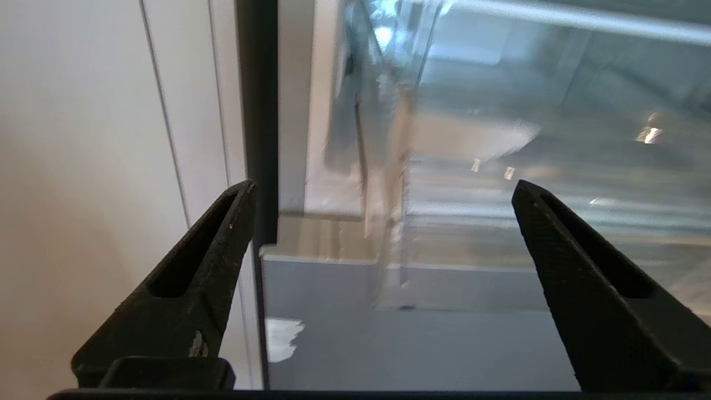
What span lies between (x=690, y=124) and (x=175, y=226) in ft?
2.059

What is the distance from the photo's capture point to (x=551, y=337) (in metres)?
0.507

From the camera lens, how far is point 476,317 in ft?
1.503

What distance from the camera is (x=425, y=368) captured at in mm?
533

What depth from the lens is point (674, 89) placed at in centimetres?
41.8

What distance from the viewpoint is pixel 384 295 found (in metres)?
0.411

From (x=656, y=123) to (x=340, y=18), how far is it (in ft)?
1.334

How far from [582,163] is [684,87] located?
0.145m

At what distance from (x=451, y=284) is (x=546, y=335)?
20.8cm

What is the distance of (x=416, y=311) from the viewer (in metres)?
0.436

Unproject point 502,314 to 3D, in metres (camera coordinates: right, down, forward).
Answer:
(0.184, 0.144, 0.454)

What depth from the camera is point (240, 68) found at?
317 millimetres

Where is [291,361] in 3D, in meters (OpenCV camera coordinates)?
(-0.091, 0.220, 0.488)

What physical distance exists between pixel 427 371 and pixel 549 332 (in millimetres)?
184

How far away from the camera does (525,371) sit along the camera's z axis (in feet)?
1.856

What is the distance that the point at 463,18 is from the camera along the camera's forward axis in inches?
13.73

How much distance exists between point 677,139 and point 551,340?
308 millimetres

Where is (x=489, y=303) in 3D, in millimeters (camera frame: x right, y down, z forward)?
(161, 126, 438)
